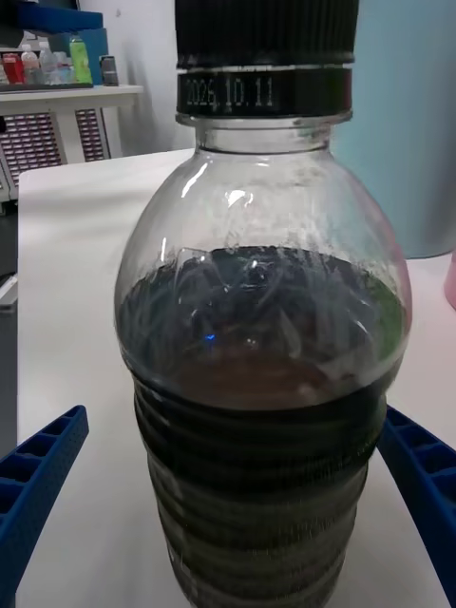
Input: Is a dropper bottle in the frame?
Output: Nope
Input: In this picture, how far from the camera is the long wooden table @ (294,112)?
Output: I can't find the long wooden table in this picture.
